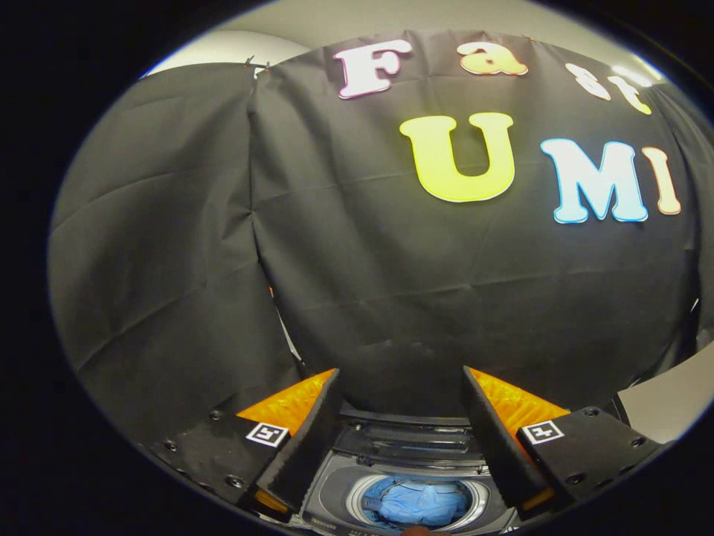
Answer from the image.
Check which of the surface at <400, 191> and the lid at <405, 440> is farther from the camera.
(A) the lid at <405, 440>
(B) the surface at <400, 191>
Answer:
B
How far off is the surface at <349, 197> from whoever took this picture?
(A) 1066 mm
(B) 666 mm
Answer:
B
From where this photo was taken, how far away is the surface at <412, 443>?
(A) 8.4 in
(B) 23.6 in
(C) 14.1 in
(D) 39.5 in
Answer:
A
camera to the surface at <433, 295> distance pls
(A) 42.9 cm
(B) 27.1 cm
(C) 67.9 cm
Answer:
C
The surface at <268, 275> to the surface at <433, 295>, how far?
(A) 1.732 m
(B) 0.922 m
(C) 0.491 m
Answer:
C
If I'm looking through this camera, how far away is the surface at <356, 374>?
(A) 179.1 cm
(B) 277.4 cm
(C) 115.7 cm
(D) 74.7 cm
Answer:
D
